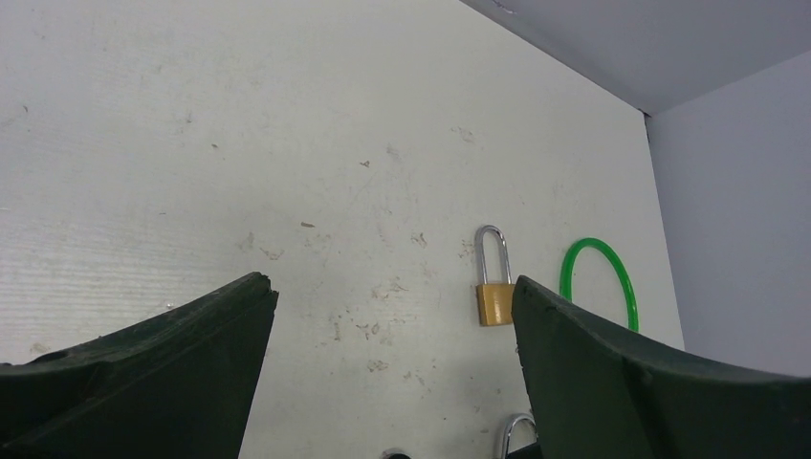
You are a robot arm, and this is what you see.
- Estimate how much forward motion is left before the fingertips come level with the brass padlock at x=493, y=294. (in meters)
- Something like 0.159 m.
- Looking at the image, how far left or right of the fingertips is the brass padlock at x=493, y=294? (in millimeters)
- 104 mm to the right.
